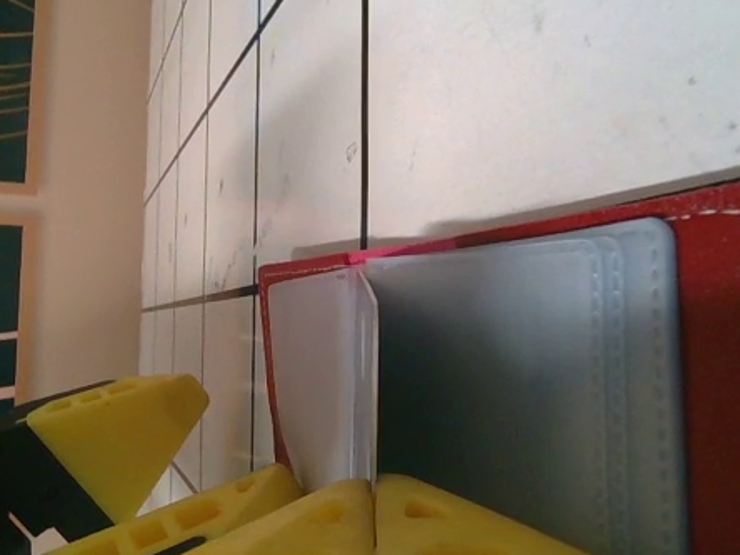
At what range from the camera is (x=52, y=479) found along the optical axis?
236 mm

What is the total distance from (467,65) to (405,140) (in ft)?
0.081

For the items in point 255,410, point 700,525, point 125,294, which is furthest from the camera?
point 125,294

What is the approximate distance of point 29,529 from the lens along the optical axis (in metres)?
0.234

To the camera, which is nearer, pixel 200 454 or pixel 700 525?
pixel 700 525

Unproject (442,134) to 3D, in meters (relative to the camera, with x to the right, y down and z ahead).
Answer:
(0.014, -0.027, 0.125)

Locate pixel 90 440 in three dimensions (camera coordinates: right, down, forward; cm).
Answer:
(-10.3, 6.0, 24.1)

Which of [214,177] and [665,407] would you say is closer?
[665,407]

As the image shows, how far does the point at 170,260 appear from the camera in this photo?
45.5 cm

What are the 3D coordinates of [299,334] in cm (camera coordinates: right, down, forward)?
(-1.9, 1.5, 17.2)

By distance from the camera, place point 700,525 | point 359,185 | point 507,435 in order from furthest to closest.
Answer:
point 359,185
point 507,435
point 700,525

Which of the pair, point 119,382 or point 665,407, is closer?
point 665,407

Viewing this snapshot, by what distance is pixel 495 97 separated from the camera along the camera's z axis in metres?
0.110

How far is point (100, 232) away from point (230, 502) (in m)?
0.574

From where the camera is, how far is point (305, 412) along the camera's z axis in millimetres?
173

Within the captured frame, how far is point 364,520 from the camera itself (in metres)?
0.077

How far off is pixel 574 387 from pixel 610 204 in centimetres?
2.4

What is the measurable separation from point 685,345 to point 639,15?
41 millimetres

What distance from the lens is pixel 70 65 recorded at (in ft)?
2.194

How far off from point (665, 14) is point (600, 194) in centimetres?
2.3

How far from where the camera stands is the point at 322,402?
0.163 meters

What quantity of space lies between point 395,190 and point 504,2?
0.152 ft

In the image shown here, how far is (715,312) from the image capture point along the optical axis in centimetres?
6.7
